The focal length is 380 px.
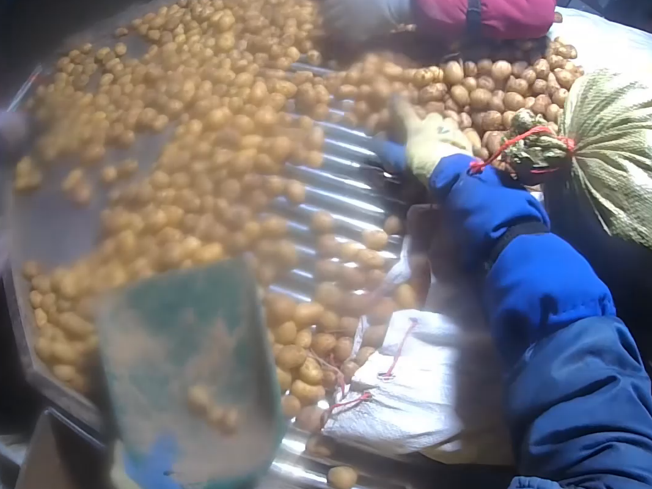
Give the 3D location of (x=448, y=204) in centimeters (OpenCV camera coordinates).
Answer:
(13.2, -4.3, 38.9)

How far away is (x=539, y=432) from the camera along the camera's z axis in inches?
7.43

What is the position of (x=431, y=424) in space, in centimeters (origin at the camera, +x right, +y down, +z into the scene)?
(11.7, 18.8, 35.8)

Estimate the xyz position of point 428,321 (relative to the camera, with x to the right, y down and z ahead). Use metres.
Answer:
(0.118, 0.087, 0.414)

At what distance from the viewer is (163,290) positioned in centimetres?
37.6

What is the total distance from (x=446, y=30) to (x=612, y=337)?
503 millimetres

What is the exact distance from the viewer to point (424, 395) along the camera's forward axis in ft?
1.224

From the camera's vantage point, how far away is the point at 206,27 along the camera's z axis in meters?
0.656

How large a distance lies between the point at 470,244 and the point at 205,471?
1.195 ft

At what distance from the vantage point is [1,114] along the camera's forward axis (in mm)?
496

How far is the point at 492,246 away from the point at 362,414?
0.729 feet

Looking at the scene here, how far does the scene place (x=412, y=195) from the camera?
51.0 centimetres

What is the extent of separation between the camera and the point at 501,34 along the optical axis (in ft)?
1.523

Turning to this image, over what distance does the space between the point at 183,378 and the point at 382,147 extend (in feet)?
1.368

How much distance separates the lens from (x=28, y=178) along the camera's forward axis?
52.7 centimetres

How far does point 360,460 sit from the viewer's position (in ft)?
1.354
